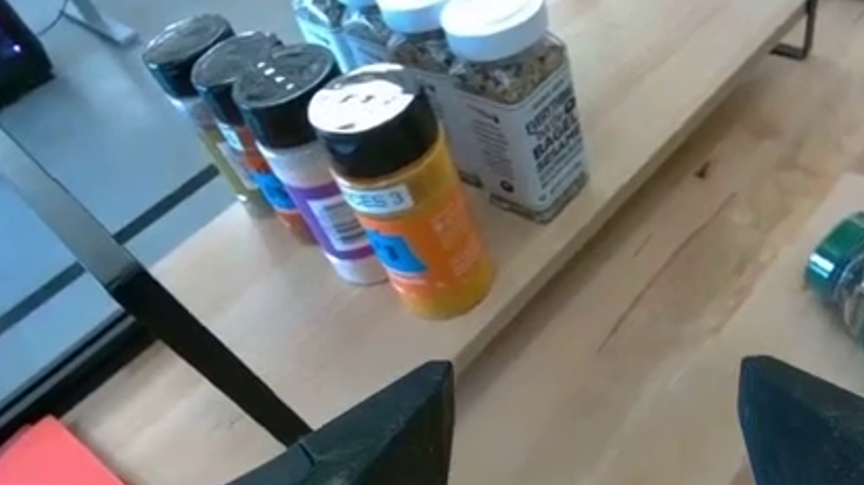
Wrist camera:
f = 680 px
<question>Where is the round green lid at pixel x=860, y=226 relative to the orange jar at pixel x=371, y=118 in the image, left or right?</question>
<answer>right</answer>
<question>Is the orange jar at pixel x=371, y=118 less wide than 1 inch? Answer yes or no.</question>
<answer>no</answer>
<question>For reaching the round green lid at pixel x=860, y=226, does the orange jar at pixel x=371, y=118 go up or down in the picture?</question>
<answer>down</answer>
